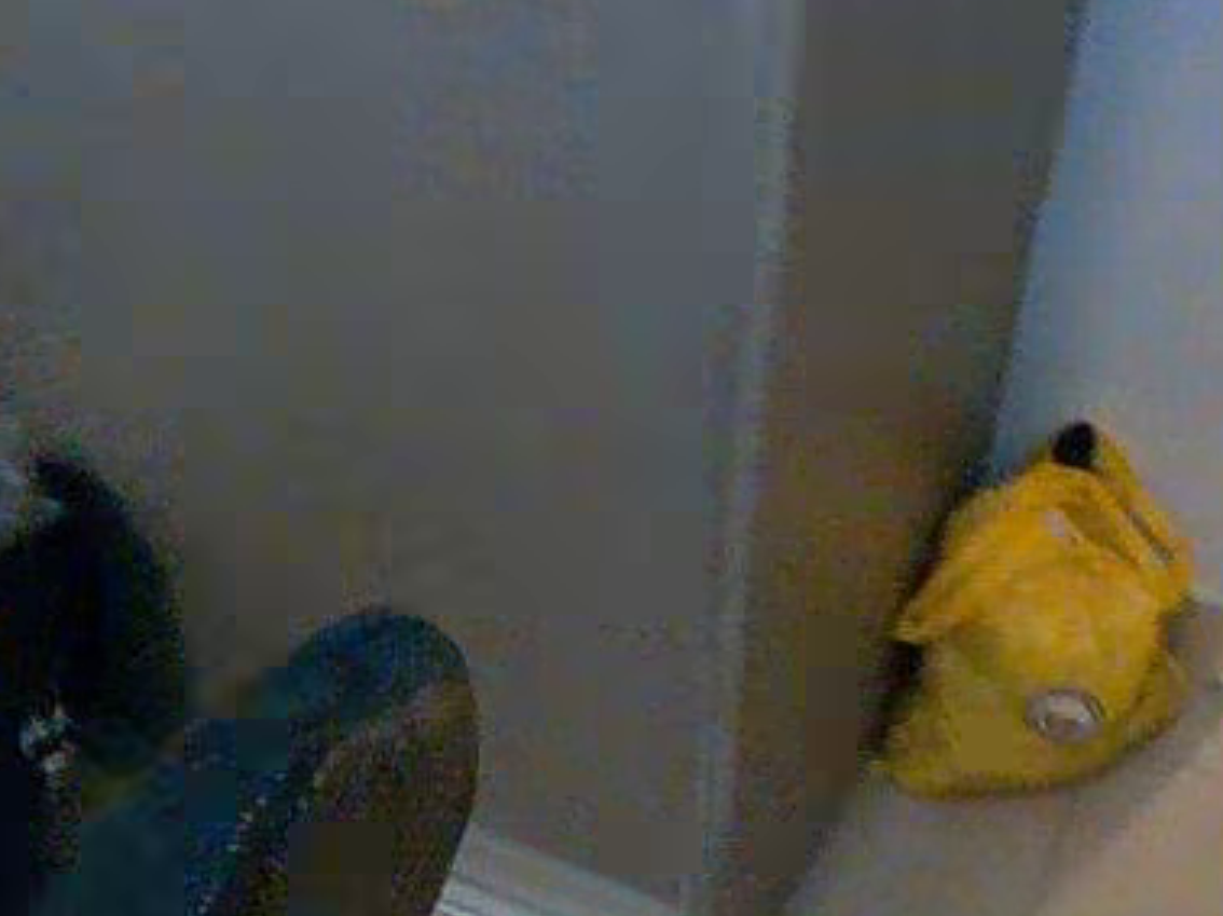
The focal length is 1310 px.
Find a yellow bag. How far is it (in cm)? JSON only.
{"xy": [1040, 619], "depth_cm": 100.4}
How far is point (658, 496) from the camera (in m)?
0.716
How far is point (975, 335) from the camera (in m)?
1.004
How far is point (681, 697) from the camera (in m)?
0.793
